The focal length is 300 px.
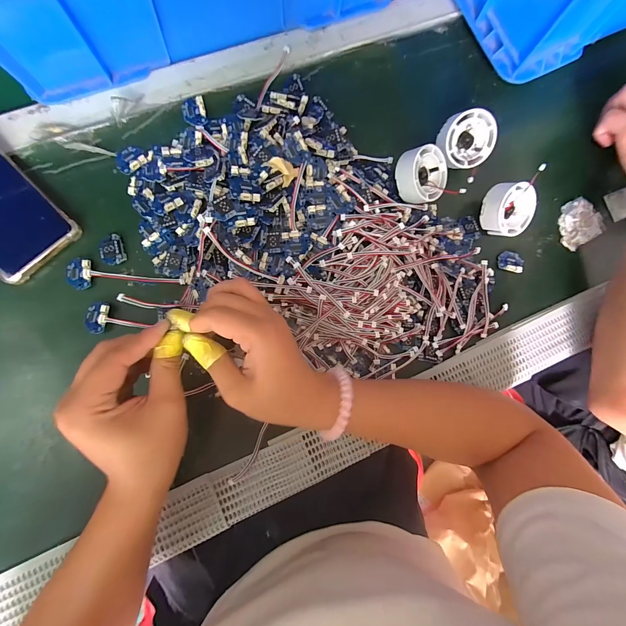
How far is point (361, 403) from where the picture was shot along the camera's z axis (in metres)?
0.31

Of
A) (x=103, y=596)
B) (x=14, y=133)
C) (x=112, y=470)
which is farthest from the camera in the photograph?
(x=14, y=133)

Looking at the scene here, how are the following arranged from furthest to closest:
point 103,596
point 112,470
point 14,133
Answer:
1. point 14,133
2. point 103,596
3. point 112,470

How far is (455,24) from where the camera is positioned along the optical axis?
349 mm

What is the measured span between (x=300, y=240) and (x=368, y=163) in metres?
0.13

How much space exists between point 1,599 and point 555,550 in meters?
0.43

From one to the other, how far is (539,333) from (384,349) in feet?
0.59

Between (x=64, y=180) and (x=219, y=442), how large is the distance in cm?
31.6

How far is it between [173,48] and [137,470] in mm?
389

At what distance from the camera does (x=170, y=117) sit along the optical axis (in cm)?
30.6

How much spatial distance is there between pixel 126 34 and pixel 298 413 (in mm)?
372

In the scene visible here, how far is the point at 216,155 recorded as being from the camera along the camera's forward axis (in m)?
0.30

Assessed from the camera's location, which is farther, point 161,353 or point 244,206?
point 244,206

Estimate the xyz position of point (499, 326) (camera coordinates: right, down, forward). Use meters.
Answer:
(0.209, 0.015, 0.335)

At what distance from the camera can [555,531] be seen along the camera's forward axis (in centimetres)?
17.7

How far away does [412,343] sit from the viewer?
12.50 inches

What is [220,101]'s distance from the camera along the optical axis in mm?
312

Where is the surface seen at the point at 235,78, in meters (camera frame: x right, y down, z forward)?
(-0.083, -0.251, 0.320)

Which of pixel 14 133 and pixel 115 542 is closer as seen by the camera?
pixel 115 542

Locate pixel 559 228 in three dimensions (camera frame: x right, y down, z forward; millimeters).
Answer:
(296, -101, 360)

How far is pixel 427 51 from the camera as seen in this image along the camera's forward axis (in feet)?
1.13

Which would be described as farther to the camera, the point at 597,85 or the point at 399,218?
the point at 597,85

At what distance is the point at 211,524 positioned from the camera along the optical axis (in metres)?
0.28
